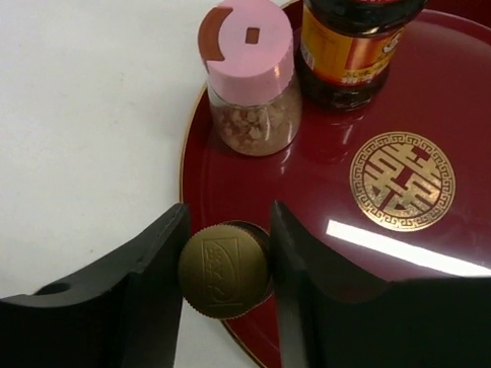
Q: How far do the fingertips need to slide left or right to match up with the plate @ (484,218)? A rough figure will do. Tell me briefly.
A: Approximately 166 mm right.
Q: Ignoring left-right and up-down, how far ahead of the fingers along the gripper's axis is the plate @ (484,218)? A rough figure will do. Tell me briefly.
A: Approx. 57 mm.
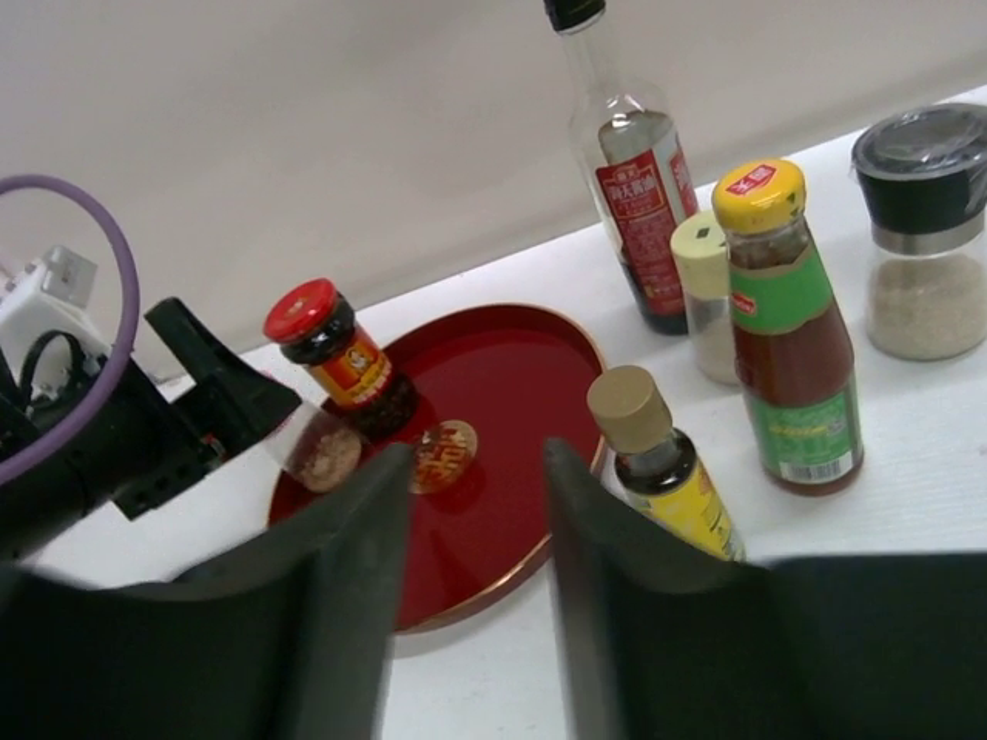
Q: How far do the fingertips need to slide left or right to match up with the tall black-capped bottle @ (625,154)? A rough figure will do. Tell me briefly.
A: Approximately 84 mm right.
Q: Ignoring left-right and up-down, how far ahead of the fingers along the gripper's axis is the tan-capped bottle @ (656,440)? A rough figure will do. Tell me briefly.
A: Approx. 55 mm.
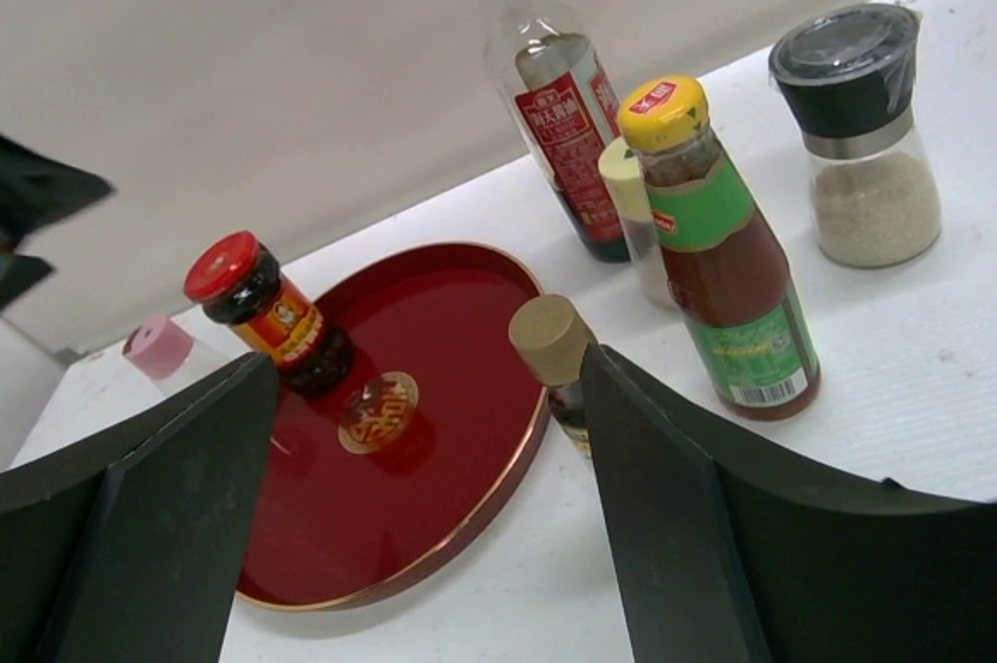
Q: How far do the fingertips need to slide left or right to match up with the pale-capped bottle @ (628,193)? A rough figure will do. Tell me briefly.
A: Approximately 105 mm right.
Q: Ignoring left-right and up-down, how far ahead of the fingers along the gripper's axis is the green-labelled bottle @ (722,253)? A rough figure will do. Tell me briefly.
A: Approx. 103 mm.
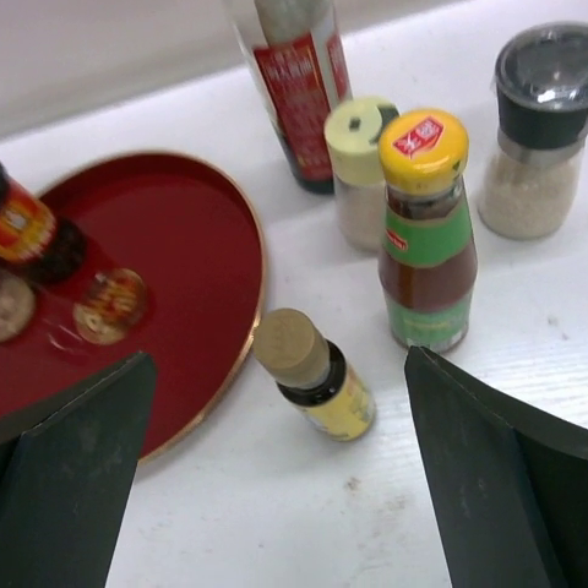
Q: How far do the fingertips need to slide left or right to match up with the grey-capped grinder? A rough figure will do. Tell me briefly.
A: Approximately 143 mm right.
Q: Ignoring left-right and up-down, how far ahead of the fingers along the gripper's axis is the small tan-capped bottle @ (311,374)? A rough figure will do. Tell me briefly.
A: Approx. 28 mm.
